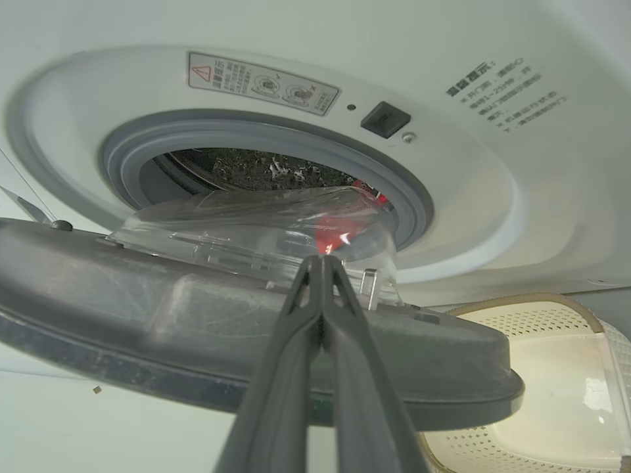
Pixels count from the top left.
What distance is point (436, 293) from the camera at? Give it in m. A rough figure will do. ~0.45 m
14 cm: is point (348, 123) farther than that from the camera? yes
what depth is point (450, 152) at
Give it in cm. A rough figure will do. ~21 cm
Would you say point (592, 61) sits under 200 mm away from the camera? yes
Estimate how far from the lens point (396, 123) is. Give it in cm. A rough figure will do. ~20 cm
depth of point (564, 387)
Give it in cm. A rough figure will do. ~42 cm
